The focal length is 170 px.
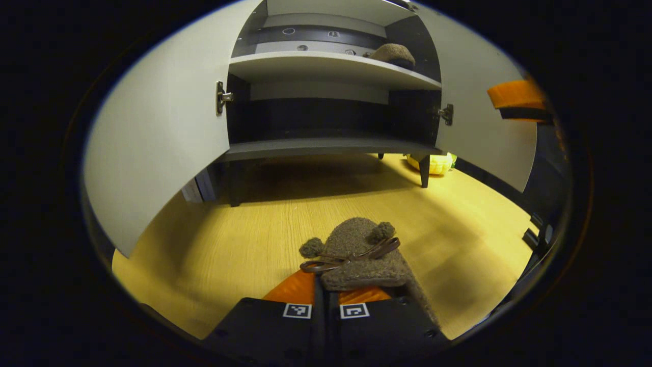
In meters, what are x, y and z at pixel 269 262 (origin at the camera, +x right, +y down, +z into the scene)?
(-0.077, 0.118, 0.189)

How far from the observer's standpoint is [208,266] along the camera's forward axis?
0.525 ft

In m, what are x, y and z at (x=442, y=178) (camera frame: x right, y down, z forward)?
(0.402, -0.030, 0.458)

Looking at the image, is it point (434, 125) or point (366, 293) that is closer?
point (366, 293)

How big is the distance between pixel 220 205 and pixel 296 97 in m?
0.401

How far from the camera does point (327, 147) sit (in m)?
0.258

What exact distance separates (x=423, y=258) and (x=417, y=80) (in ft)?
1.317

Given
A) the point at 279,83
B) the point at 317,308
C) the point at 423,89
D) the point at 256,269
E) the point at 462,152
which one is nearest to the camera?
the point at 317,308

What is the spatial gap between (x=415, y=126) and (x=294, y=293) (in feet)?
1.664

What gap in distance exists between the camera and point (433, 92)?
0.951 ft

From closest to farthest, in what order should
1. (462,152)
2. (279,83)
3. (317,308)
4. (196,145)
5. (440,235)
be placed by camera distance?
(317,308) → (196,145) → (440,235) → (462,152) → (279,83)

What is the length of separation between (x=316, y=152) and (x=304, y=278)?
209mm

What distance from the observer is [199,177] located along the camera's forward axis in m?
0.287

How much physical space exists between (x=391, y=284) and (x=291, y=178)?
14.84 inches

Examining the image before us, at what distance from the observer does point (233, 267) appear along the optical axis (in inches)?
6.67

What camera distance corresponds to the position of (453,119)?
0.257m

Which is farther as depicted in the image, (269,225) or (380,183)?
(380,183)

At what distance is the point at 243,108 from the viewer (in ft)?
1.132

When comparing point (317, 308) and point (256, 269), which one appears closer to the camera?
point (317, 308)

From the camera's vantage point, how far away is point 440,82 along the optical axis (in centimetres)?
24.5

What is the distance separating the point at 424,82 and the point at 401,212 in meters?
0.344

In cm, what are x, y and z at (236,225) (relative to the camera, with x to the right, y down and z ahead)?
(-16.1, 8.0, 25.1)

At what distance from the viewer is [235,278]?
154mm
